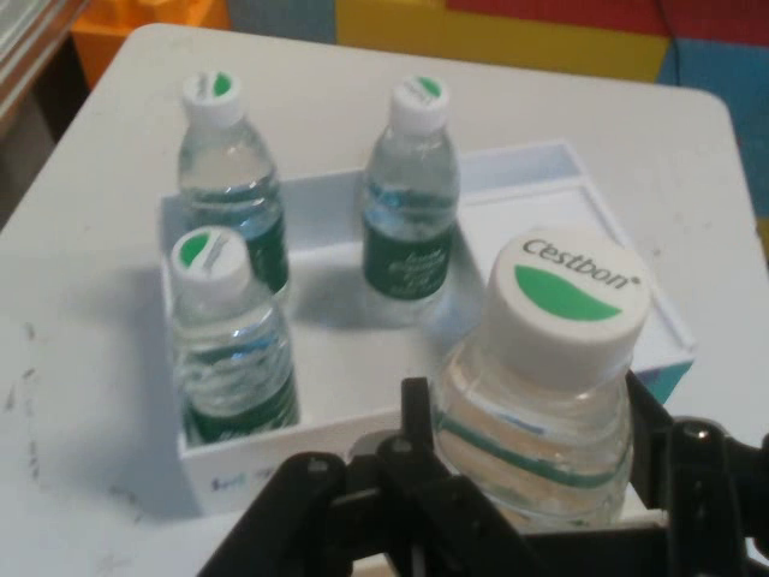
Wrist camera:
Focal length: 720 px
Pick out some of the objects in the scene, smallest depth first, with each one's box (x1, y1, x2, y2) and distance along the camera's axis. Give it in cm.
white box: [161, 142, 695, 514]; 49.5 cm
orange plastic block: [336, 0, 669, 82]; 99.9 cm

